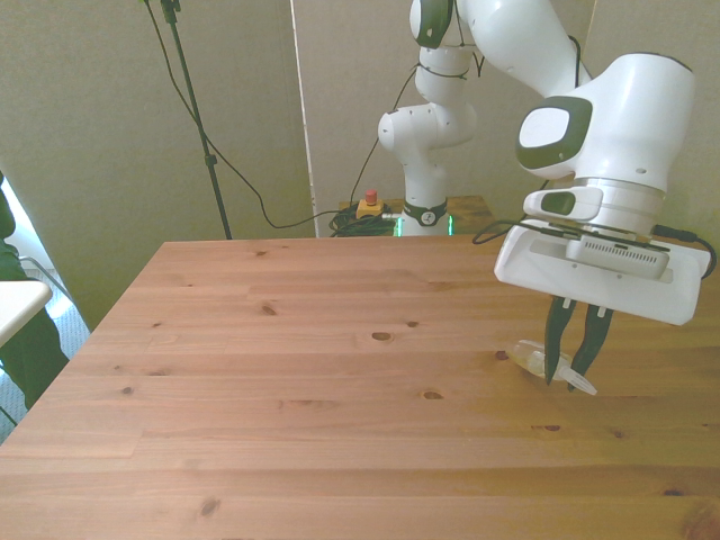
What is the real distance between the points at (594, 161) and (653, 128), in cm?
5.5
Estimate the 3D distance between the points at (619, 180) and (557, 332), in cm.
16.8
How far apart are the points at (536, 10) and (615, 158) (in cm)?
27.9
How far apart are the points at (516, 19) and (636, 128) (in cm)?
26.8
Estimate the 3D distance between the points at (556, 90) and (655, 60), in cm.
21.8
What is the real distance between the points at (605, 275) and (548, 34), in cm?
35.1
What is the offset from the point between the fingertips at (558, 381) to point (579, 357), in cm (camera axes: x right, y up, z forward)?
1.5, 3.1, -1.8
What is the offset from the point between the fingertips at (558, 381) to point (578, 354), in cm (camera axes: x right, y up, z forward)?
1.4, 3.4, -1.8
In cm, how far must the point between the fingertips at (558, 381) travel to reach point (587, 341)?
5.8
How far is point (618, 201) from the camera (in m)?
0.425
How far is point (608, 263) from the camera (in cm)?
45.8
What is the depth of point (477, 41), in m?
0.632
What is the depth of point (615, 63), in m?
0.447
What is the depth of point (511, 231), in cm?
47.2
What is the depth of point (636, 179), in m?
0.420
